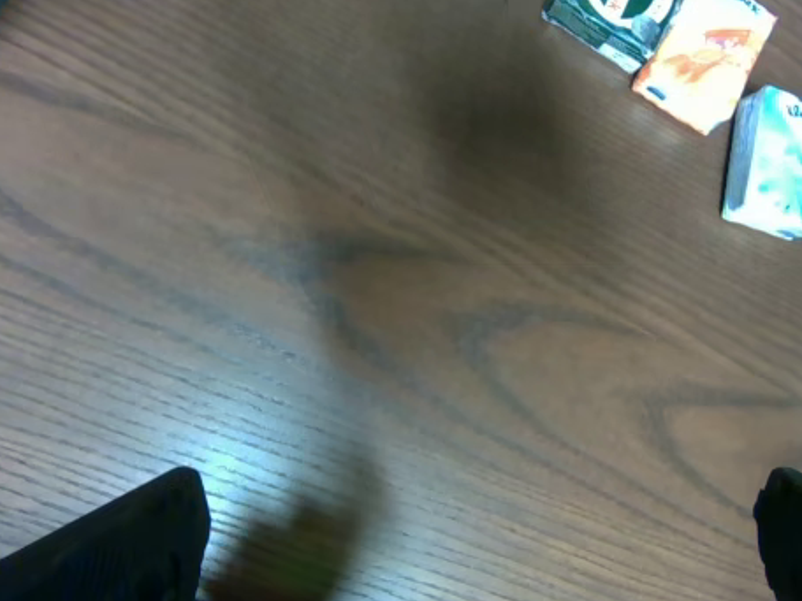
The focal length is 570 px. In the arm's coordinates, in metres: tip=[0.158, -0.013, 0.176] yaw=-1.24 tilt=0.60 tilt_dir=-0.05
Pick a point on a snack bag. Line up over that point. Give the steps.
Snack bag: pixel (690, 81)
Where the gripper would land: (378, 406)
Offset right in the picture ≈ 0.156 m
Offset up in the picture ≈ 0.171 m
Picture right, in the arm's axes = (cos(yaw), sin(yaw)) = (cos(-1.24), sin(-1.24)) = (0.325, -0.946)
Picture up, in the arm's axes = (-sin(yaw), cos(yaw)) = (0.946, 0.325)
Move = offset right × picture right + offset up × picture up = 0.156 × (0.325, -0.946) + 0.171 × (0.946, 0.325) = (0.212, -0.092) m
New position = tip + move = (0.158, -0.013) + (0.212, -0.092) = (0.370, -0.105) m
Length of the move = √(0.212² + (-0.092)²) = 0.231 m
Already lined up (within 0.02 m)? 0.231 ≥ 0.02, so no
